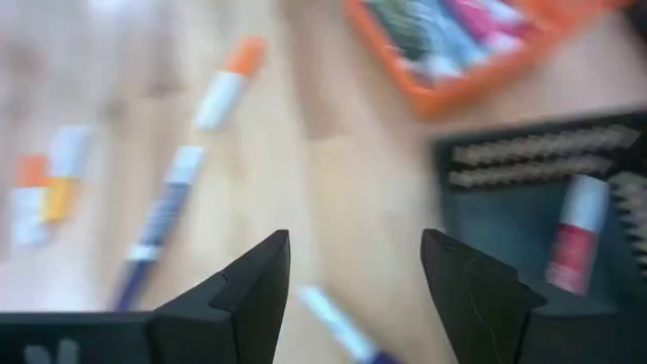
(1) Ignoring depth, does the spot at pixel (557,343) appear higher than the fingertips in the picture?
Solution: No.
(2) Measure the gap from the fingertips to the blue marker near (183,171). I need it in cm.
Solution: I estimate 18.7 centimeters.
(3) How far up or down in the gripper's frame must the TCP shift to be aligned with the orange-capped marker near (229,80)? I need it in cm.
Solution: Move the gripper 4.1 centimeters up.
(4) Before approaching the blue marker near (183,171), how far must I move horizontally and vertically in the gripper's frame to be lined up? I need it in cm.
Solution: Shift 11.9 centimeters left and 2.4 centimeters down.
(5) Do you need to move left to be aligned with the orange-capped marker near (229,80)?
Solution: Yes
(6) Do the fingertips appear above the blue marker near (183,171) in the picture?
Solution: No.
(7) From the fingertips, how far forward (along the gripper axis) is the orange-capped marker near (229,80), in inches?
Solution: 6.9 inches in the pointing direction.
